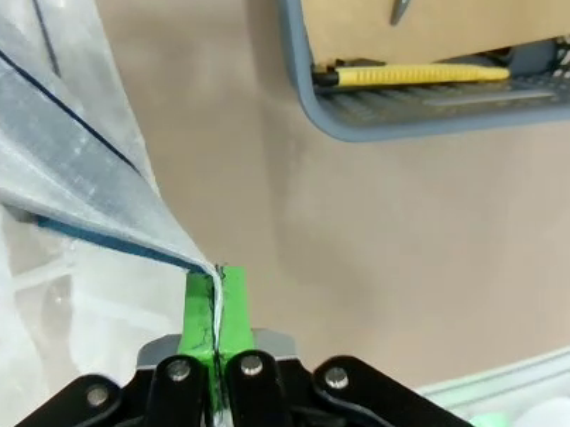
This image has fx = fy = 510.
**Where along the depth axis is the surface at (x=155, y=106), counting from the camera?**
Approx. 32.3 centimetres

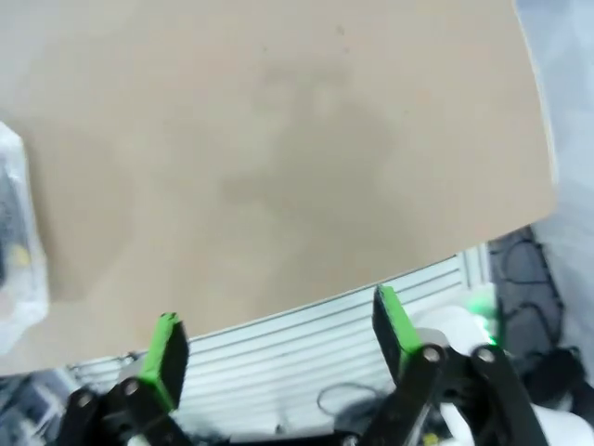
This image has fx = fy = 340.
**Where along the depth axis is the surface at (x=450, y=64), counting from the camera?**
Approx. 31.4 centimetres

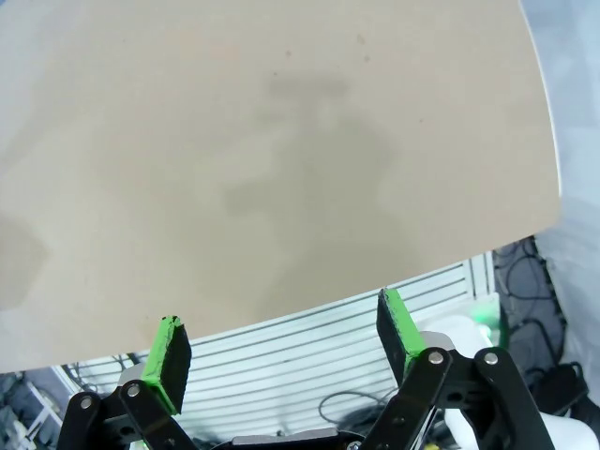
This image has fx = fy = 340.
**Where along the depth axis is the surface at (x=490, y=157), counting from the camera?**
Approx. 36.2 centimetres

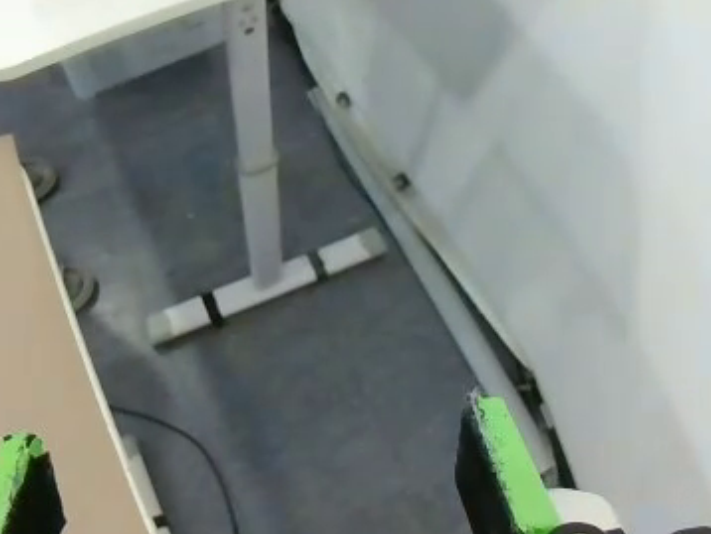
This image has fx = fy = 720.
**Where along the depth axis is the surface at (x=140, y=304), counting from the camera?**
Approx. 141.5 centimetres

